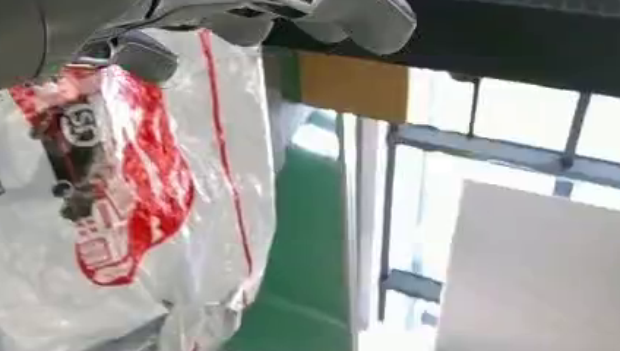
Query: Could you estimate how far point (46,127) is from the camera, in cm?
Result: 20.5 cm or so.
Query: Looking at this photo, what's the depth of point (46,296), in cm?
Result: It's about 24.2 cm away.
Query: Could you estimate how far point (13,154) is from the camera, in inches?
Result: About 7.9 in from the camera.
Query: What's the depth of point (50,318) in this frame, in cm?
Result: 24.9 cm.
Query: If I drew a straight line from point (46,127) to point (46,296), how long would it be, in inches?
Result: 3.0 in or so.
